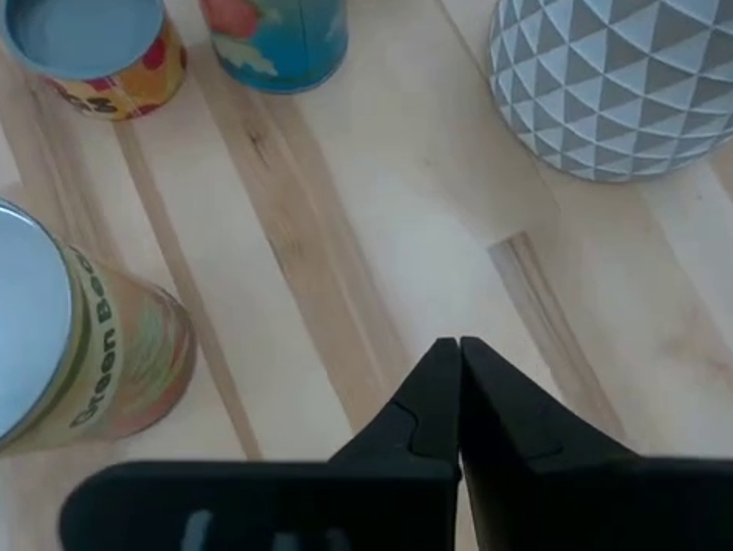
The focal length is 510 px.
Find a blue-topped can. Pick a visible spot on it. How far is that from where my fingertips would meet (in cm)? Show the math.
Where the fingertips would meet: pixel (457, 362), depth ≈ 10.9 cm
Blue-topped can: pixel (279, 30), depth ≈ 20.9 cm
Forward = object depth - fingertip depth = 20.9 - 10.9 = 10.0 cm
Right of the fingertips ≈ -6.4 cm
Down from the fingertips ≈ -12.0 cm
Distance = sqrt(forward^2 + right^2 + down^2) = sqrt(10.0^2 + (-6.4)^2 + (-12.0)^2) = 16.9 cm
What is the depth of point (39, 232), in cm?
12.4
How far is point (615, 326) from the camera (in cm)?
23.8
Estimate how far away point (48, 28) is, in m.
0.211
